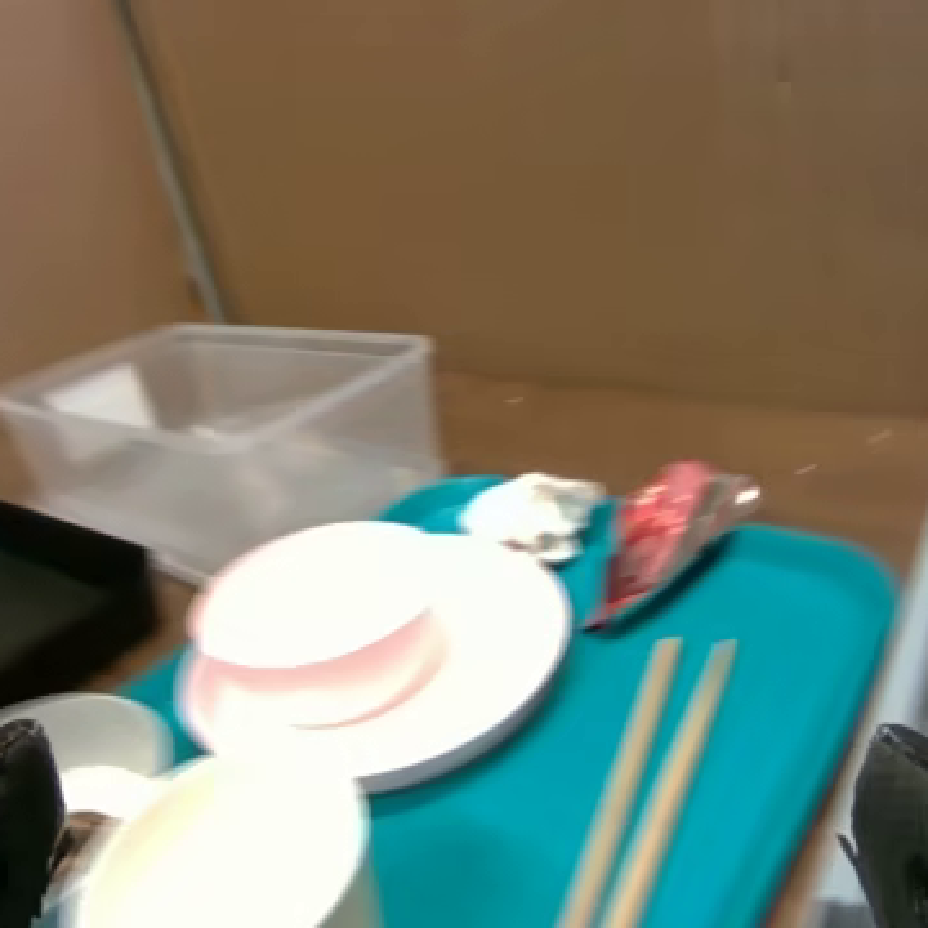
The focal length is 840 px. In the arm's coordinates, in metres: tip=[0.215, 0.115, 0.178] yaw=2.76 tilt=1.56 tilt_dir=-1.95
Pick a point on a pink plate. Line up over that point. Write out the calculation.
Pink plate: at (498, 596)
Where the gripper would land: below the picture
Offset right in the picture ≈ -0.008 m
Offset up in the picture ≈ 0.281 m
Picture right, in the arm's axes = (cos(yaw), sin(yaw)) = (cos(2.76), sin(2.76)) = (-0.928, 0.372)
Picture up, in the arm's axes = (-sin(yaw), cos(yaw)) = (-0.372, -0.928)
Move = offset right · picture right + offset up · picture up = -0.008 · (-0.928, 0.372) + 0.281 · (-0.372, -0.928) = (-0.097, -0.264) m
Goal = tip + move = (0.215, 0.115) + (-0.097, -0.264) = (0.118, -0.149) m
Length of the move = √((-0.097)² + (-0.264)²) = 0.281 m
Lined up to begin with (within 0.02 m)? 0.281 ≥ 0.02, so no
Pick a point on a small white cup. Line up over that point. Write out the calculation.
Small white cup: at (241, 854)
Where the gripper would land: below the picture
Offset right in the picture ≈ -0.077 m
Offset up in the picture ≈ 0.087 m
Picture right, in the arm's axes = (cos(yaw), sin(yaw)) = (cos(2.76), sin(2.76)) = (-0.928, 0.372)
Picture up, in the arm's axes = (-sin(yaw), cos(yaw)) = (-0.372, -0.928)
Move = offset right · picture right + offset up · picture up = -0.077 · (-0.928, 0.372) + 0.087 · (-0.372, -0.928) = (0.039, -0.109) m
Goal = tip + move = (0.215, 0.115) + (0.039, -0.109) = (0.254, 0.006) m
Length of the move = √(0.039² + (-0.109)²) = 0.116 m
Lined up to begin with (within 0.02 m)? 0.116 ≥ 0.02, so no
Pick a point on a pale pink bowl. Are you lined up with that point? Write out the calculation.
Pale pink bowl: at (310, 619)
Where the gripper would land: below the picture
Offset right in the picture ≈ -0.091 m
Offset up in the picture ≈ 0.240 m
Picture right, in the arm's axes = (cos(yaw), sin(yaw)) = (cos(2.76), sin(2.76)) = (-0.928, 0.372)
Picture up, in the arm's axes = (-sin(yaw), cos(yaw)) = (-0.372, -0.928)
Move = offset right · picture right + offset up · picture up = -0.091 · (-0.928, 0.372) + 0.240 · (-0.372, -0.928) = (-0.005, -0.257) m
Goal = tip + move = (0.215, 0.115) + (-0.005, -0.257) = (0.210, -0.142) m
Length of the move = √((-0.005)² + (-0.257)²) = 0.257 m
Lined up (within 0.02 m)? 0.257 ≥ 0.02, so no
